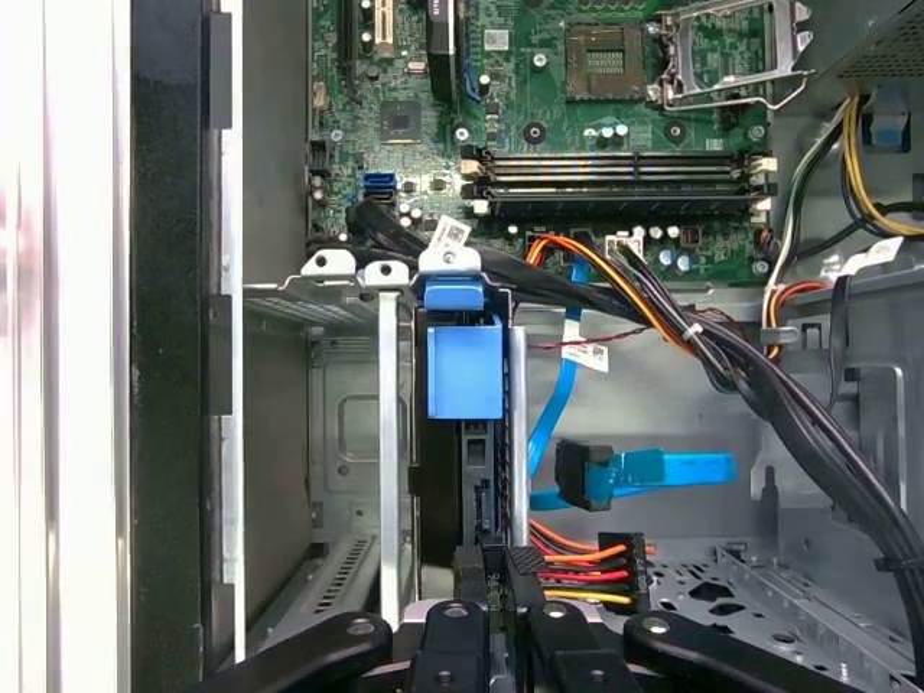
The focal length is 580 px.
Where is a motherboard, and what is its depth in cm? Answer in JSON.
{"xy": [508, 116], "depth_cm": 30.6}
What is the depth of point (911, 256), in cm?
21.1
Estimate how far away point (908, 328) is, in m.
0.211
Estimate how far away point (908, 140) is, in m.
0.314
